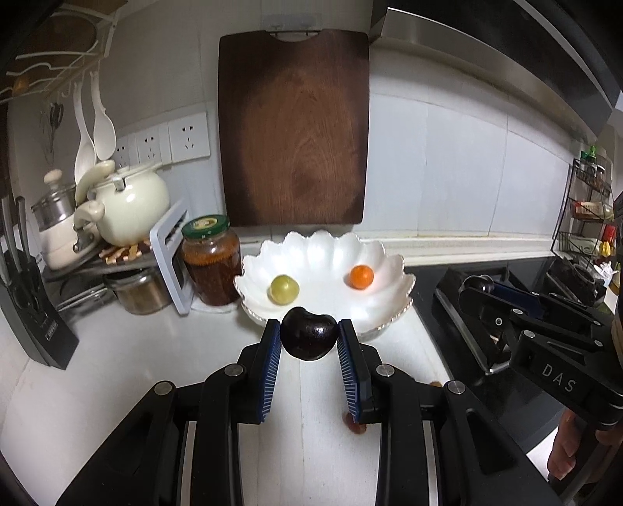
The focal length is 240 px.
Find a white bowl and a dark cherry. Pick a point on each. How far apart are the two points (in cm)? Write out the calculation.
White bowl: at (321, 260), depth ≈ 49.3 cm
Dark cherry: at (308, 334), depth ≈ 11.2 cm
Difference across the image ≈ 4.9 cm
Depth difference = 49.3 − 11.2 = 38.1 cm
Total distance = √(difference across the image² + depth difference²) = √(4.9² + 38.1²) = 38.4 cm
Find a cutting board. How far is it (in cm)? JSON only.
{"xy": [293, 102], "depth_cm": 34.3}
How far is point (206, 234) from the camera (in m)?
0.336
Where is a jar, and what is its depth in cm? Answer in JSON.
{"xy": [210, 246], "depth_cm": 35.0}
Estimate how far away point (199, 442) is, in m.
0.045
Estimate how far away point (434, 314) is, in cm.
37.4
